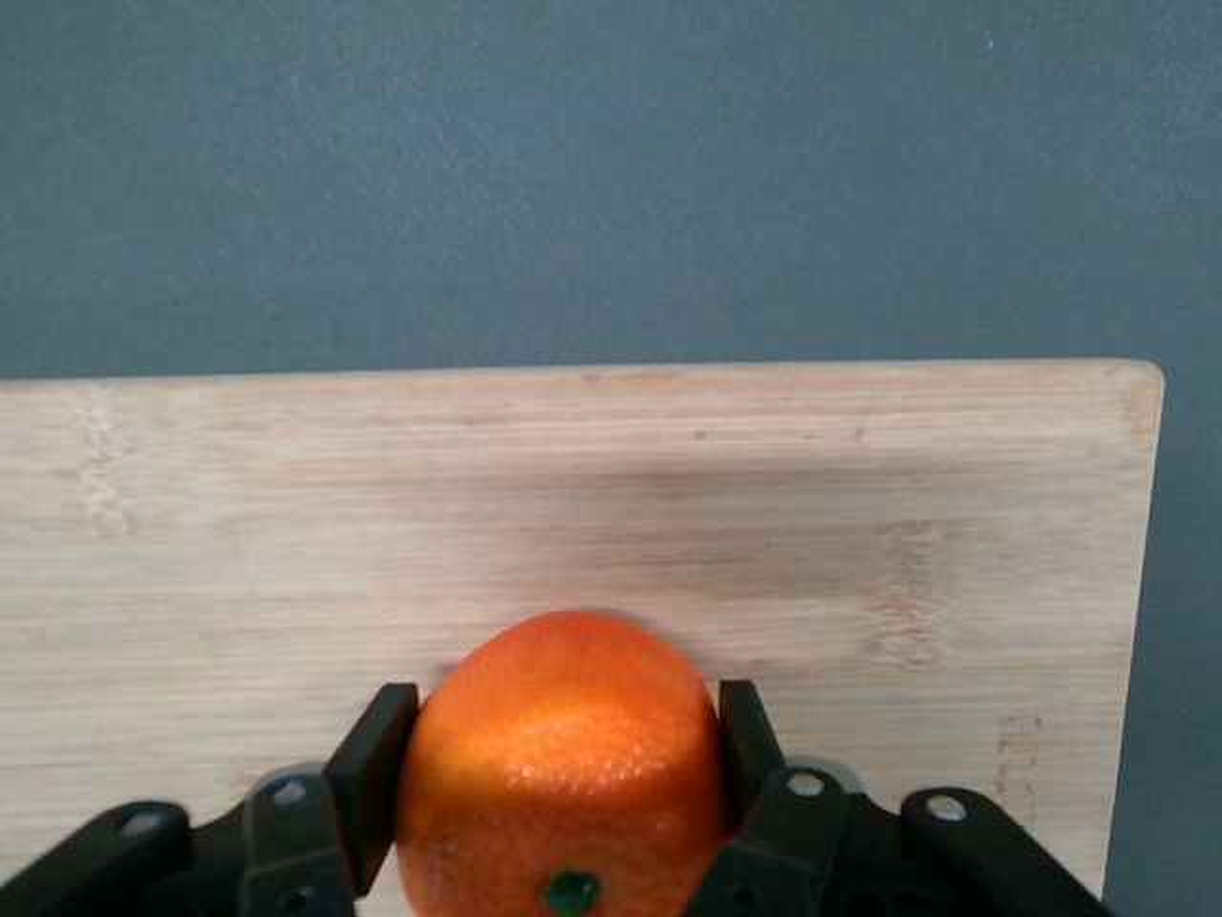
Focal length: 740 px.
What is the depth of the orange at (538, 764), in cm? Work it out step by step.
Physical span ≈ 5.7 cm
Opposite edges: (405, 764), (720, 764)
Span in pixels = 720 − 405 = 315 px
Distance from the camera = focal length × physical span / span in pixels = 740 × 5.7 / 315 = 13.4 cm
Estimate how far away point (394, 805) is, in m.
0.136
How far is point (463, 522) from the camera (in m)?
0.169
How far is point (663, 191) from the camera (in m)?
0.169
